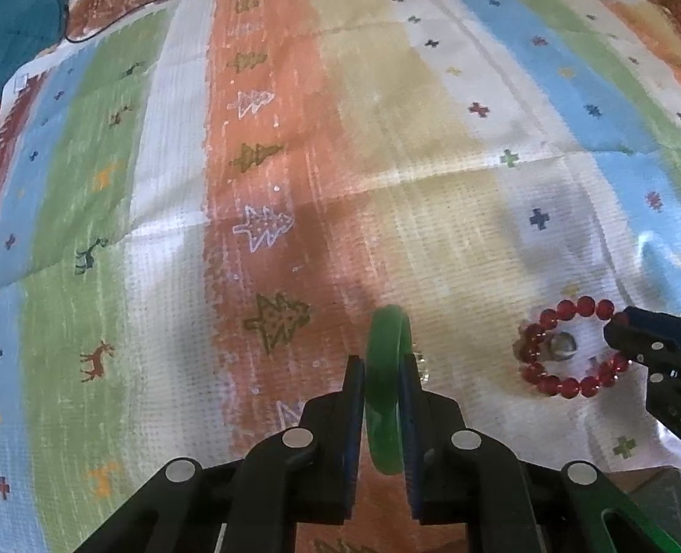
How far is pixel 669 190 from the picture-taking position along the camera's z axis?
0.254 m

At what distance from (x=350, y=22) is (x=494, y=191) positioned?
26.7cm

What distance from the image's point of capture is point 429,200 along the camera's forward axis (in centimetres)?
25.4

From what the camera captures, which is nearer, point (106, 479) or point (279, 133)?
point (106, 479)

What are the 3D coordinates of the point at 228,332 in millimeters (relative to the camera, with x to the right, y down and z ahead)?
(-69, 34, 222)

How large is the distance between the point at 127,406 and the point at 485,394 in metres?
0.223

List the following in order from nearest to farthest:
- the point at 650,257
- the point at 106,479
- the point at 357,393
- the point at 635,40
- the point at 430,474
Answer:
the point at 430,474
the point at 357,393
the point at 106,479
the point at 650,257
the point at 635,40

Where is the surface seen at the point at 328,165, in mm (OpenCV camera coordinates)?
(-10, -82, 271)

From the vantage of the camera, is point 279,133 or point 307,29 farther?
point 307,29

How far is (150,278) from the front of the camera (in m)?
0.238

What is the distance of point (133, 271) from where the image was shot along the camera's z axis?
0.790 ft

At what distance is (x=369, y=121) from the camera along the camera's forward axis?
0.288 m

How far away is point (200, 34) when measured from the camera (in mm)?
360

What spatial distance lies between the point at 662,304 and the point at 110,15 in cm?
81.9

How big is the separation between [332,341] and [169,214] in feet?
0.505

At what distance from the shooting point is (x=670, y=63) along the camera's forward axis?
358mm

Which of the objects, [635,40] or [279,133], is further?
[635,40]

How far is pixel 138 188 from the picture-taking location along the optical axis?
27.1 centimetres

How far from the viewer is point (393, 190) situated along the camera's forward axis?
10.20 inches

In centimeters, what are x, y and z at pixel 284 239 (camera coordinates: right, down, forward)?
(-3.8, -2.5, 24.9)

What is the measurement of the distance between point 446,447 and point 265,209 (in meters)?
0.218

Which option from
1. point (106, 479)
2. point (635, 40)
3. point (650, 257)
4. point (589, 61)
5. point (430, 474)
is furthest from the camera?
point (635, 40)

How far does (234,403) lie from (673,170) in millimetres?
447
